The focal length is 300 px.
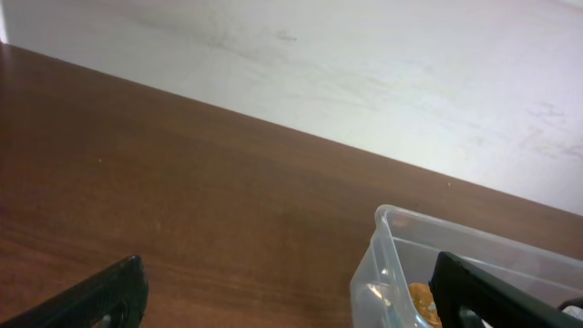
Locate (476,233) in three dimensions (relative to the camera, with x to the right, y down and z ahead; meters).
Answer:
(0.179, 0.067, 0.286)

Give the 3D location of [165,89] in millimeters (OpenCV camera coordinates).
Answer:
(-258, -151, 593)

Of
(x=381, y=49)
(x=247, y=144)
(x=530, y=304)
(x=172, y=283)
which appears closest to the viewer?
(x=530, y=304)

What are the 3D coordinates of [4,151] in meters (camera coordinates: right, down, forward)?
(-0.324, -0.015, 0.328)

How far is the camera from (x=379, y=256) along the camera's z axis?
0.764ft

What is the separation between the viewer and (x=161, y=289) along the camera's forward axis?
0.819 ft

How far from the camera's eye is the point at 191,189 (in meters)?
0.369

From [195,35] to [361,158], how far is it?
394 mm

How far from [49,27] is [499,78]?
85.1 cm

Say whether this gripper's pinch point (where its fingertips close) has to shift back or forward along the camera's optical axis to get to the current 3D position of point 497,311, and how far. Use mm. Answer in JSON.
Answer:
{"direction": "back", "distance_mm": 29}

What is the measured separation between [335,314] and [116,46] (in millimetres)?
594

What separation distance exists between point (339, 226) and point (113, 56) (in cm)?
52.8

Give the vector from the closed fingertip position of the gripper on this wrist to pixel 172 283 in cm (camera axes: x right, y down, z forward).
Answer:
(-10.5, 7.0, 16.1)

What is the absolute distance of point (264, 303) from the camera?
267 mm

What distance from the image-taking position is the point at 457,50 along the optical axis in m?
0.539

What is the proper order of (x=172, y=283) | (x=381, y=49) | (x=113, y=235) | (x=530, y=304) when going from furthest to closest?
(x=381, y=49)
(x=113, y=235)
(x=172, y=283)
(x=530, y=304)

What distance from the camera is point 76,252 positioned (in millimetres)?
254

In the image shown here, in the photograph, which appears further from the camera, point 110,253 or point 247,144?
point 247,144

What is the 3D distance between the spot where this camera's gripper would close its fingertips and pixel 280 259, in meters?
0.232

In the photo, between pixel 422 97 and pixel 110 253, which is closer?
pixel 110 253

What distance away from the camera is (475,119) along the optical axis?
1.976ft

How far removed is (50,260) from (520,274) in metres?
0.442

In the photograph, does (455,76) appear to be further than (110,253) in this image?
Yes

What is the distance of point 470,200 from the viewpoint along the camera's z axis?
585mm

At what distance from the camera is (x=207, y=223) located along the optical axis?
0.329 meters

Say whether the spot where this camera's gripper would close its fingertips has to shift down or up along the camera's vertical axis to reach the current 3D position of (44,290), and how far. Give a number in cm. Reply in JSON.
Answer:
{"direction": "down", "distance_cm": 6.1}

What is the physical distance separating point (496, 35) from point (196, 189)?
22.59 inches
